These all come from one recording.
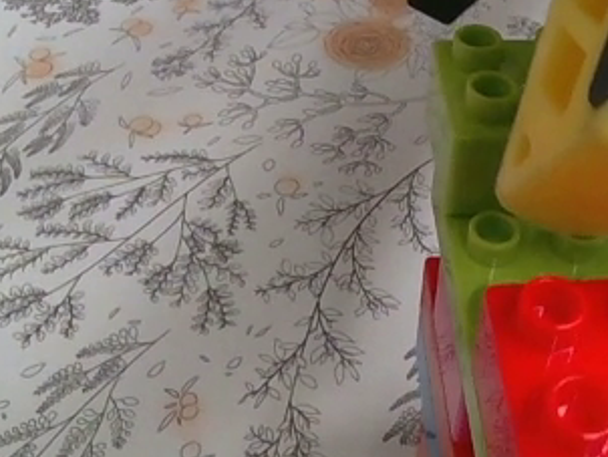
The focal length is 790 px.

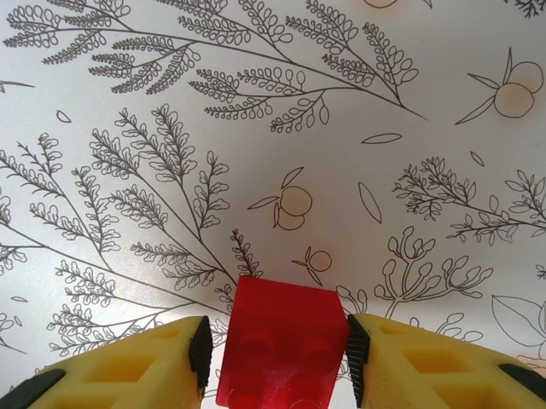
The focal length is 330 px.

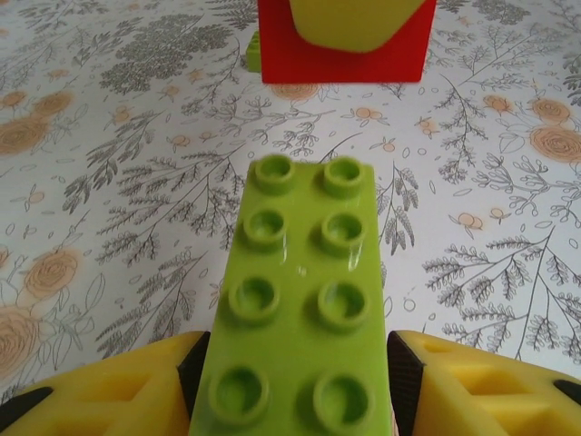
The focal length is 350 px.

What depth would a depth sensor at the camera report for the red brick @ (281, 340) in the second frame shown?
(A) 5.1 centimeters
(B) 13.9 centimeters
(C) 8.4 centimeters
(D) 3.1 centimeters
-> C
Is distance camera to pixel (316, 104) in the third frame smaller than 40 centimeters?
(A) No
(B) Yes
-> B
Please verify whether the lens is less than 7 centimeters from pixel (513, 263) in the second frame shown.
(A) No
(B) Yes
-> A
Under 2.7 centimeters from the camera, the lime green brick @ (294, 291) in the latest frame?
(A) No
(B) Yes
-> A
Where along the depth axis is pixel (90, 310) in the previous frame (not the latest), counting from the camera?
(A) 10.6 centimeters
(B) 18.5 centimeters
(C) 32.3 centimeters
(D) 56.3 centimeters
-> A
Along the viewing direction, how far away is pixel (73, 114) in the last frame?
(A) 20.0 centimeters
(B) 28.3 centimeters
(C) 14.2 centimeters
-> B
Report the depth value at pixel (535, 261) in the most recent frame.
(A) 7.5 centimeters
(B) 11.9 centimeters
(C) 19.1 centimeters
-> C
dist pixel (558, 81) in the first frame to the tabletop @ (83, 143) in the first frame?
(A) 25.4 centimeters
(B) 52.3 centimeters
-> A
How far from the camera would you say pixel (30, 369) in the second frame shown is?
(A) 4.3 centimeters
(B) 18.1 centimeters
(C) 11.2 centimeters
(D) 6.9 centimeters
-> C
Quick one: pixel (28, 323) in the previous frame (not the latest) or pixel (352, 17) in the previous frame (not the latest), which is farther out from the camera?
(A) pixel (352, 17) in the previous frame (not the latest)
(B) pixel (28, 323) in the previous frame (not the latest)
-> B
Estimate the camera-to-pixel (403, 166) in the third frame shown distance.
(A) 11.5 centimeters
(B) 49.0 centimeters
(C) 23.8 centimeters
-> C
